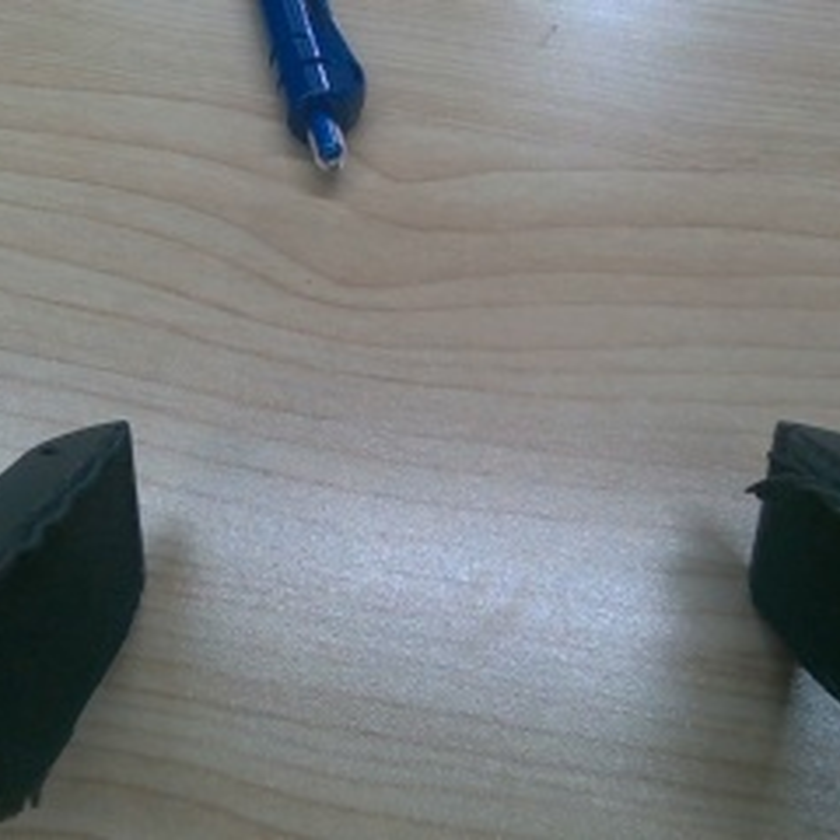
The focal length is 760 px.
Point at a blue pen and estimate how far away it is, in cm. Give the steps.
Position in the image: (323, 78)
Edge pixels: (282, 89), (360, 70)
Apparent span = √((360 − 282)² + (89 − 70)²) = 80 px
True span ≈ 1.5 cm
Distance = focal length × true span ÷ apparent span = 760 × 1.5 ÷ 80 = 14.2 cm
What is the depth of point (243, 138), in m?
0.143
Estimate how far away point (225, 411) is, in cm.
11.5
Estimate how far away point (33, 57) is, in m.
0.154
